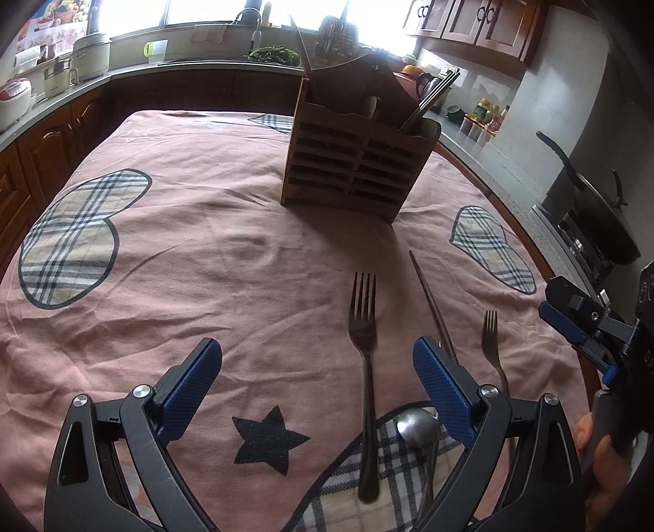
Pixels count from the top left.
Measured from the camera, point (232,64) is 84.3cm away.
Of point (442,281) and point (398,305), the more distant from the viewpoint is point (442,281).
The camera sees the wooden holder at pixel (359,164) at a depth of 23.9cm.
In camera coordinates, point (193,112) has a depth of 41.4cm.
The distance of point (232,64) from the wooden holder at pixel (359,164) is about 112.4cm.
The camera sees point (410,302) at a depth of 22.0cm.
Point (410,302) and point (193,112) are 53.5cm apart.
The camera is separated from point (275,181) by 29.2cm.
